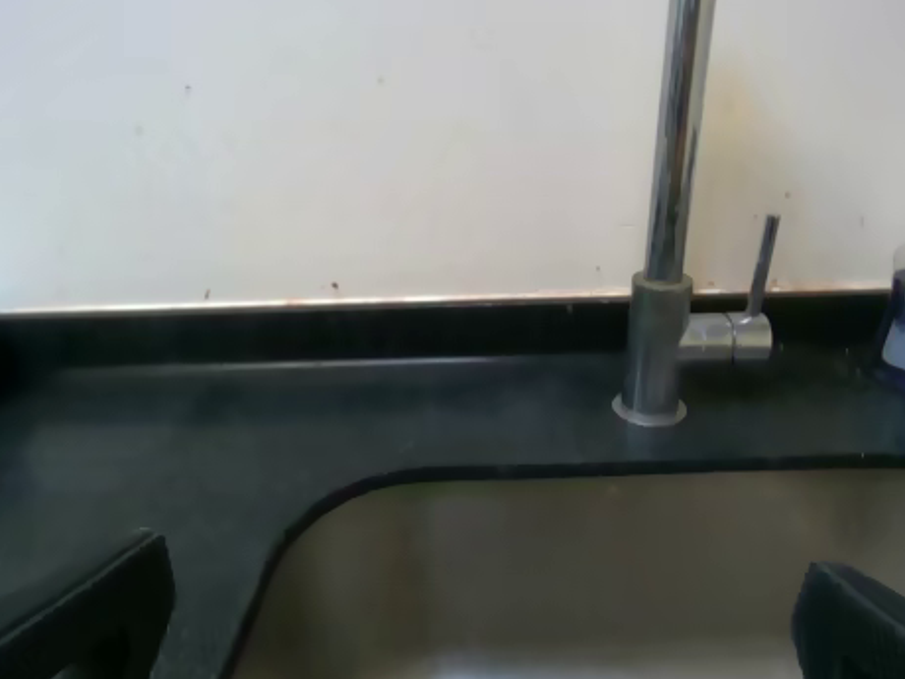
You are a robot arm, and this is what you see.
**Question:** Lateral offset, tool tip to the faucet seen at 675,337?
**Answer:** Approximately 8.9 cm right.

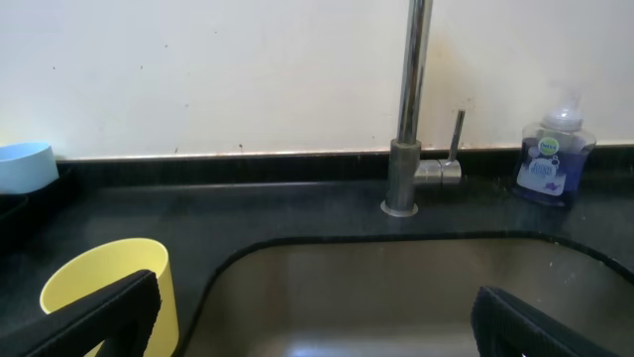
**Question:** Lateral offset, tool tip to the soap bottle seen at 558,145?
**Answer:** Approximately 25.1 cm right.

